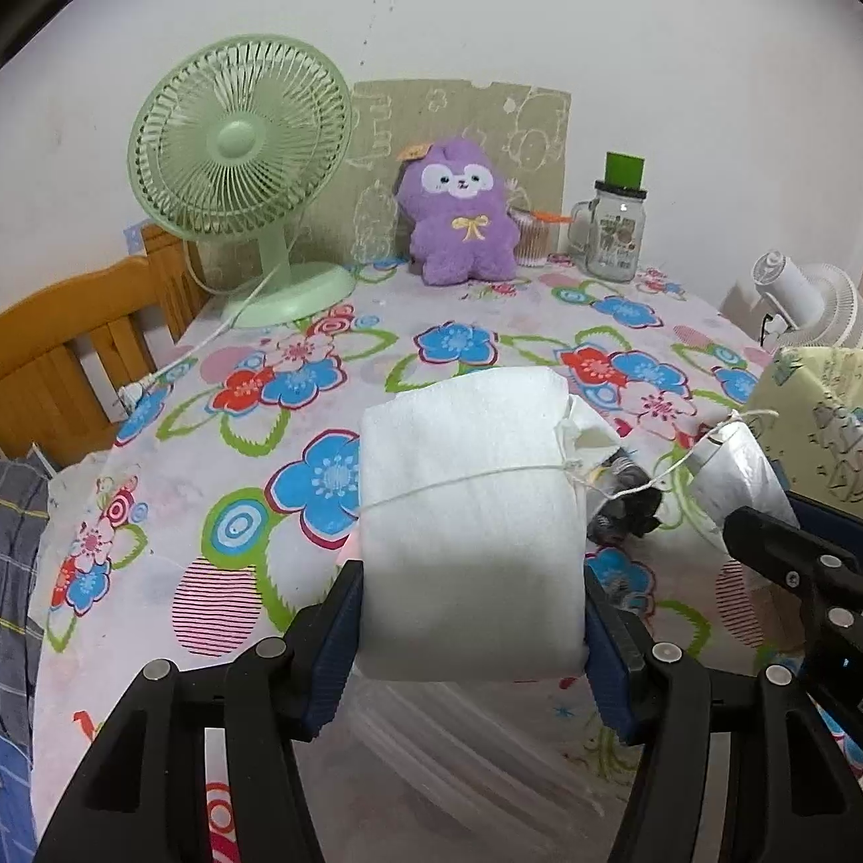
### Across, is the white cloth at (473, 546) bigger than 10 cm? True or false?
False

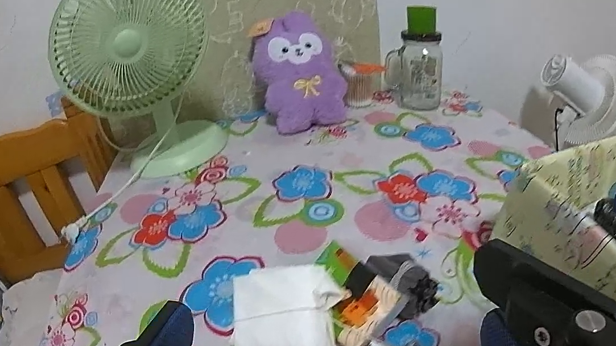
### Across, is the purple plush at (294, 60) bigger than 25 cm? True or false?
False

